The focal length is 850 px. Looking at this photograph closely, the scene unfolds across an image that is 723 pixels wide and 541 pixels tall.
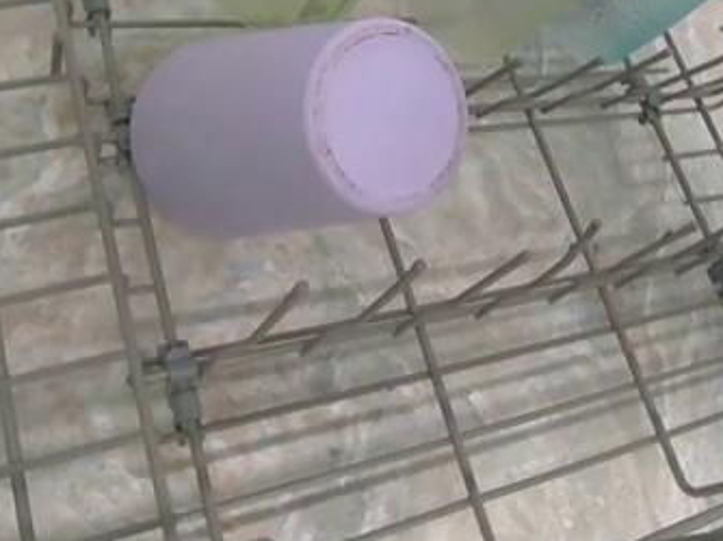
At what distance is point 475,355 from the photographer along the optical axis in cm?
42.4

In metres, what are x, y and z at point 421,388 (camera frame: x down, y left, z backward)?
(0.055, -0.028, -0.406)

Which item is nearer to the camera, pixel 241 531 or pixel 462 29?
pixel 241 531

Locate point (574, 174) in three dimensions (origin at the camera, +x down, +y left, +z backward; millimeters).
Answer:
(-57, -126, -499)

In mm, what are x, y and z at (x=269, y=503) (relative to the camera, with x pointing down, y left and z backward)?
(95, 38, -358)

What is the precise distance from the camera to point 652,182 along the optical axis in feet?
1.718

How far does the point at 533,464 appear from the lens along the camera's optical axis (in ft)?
1.359

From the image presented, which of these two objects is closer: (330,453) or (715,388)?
(330,453)

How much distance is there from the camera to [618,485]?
428 millimetres

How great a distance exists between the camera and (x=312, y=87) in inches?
9.54

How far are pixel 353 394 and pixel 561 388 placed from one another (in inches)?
5.10

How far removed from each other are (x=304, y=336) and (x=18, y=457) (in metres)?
0.120

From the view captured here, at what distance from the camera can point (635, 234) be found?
19.70 inches

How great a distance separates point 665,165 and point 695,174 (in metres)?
0.023

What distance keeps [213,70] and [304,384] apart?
0.152 metres

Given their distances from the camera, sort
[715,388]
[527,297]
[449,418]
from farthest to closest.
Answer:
[715,388], [527,297], [449,418]

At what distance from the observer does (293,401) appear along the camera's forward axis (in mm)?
378

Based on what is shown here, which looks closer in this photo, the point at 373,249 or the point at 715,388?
the point at 373,249

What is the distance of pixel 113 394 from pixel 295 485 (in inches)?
3.22

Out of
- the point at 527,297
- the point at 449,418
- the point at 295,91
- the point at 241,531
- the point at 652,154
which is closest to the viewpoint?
the point at 295,91

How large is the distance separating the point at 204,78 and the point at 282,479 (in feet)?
0.557

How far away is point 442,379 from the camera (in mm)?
412

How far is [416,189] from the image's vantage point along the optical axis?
26.1cm
